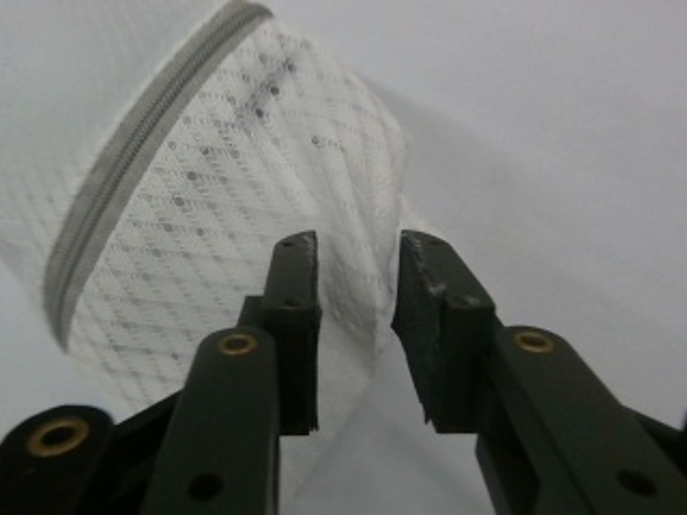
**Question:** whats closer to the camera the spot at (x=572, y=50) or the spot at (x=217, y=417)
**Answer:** the spot at (x=217, y=417)

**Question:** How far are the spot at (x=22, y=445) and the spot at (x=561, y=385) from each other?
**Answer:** 6.9 cm

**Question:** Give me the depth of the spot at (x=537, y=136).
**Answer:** 17.1 cm

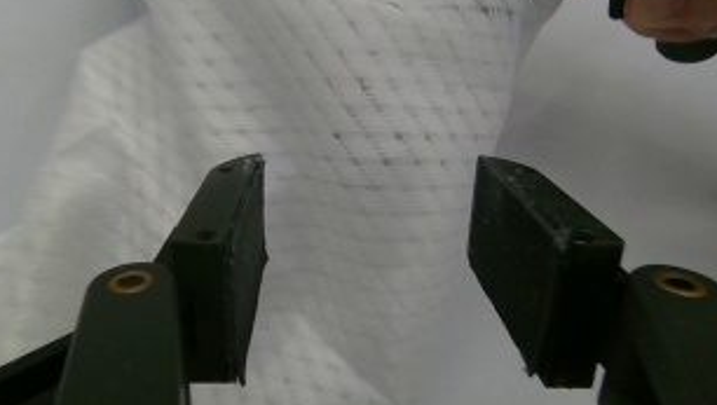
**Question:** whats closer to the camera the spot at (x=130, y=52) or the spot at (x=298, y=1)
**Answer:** the spot at (x=298, y=1)

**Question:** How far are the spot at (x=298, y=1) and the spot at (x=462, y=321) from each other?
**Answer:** 13.2 cm

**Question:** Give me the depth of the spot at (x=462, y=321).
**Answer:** 20.2 cm

